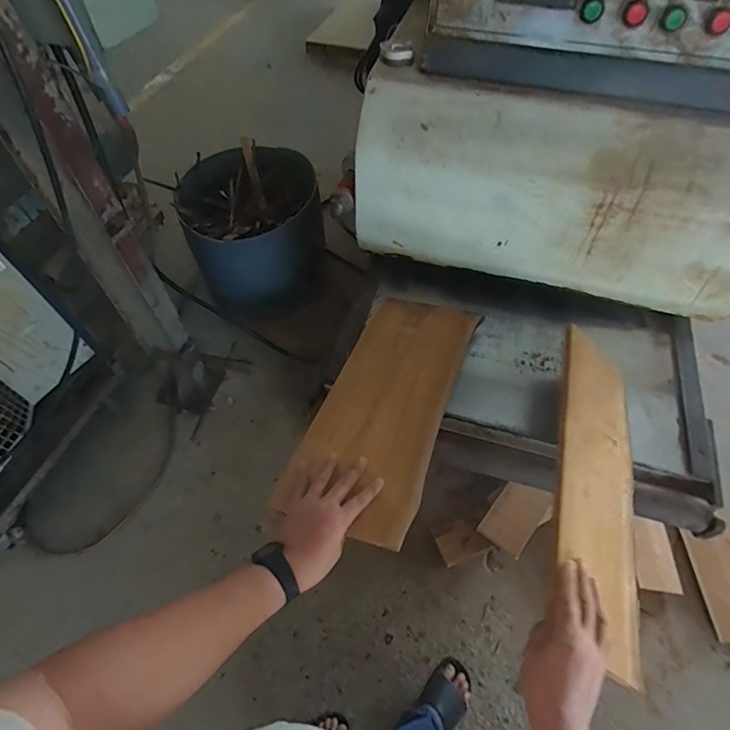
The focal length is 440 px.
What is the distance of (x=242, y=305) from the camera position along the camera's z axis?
1.896 metres

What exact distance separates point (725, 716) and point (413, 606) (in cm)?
89.4

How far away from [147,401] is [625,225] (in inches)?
64.59

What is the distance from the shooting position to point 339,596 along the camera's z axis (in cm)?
135.1

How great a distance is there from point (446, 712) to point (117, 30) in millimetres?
1734

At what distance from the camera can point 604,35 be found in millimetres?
677

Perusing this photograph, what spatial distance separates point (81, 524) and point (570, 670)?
163.6cm

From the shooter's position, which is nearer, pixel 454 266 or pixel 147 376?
pixel 454 266

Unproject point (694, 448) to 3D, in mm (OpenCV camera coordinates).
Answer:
(567, 144, 756)

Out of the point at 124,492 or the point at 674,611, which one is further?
the point at 124,492

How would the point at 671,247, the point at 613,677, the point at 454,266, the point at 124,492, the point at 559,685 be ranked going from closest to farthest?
the point at 559,685
the point at 613,677
the point at 671,247
the point at 454,266
the point at 124,492

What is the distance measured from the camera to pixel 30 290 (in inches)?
51.04

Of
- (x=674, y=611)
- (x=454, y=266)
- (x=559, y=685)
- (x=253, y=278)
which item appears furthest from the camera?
(x=253, y=278)

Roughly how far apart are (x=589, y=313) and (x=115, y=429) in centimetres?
161.4

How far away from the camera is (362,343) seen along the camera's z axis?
82.4cm

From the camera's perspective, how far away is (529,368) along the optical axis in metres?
0.858

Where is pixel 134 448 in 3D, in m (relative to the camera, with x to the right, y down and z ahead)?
(-0.881, 0.320, 1.680)

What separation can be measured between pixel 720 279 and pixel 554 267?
271 millimetres

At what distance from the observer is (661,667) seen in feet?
4.064

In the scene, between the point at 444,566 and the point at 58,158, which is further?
the point at 444,566

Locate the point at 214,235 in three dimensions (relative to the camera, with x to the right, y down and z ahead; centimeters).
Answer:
(-57.5, -49.3, 167.6)

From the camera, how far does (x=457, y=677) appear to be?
118.2cm

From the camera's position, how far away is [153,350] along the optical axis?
1637mm
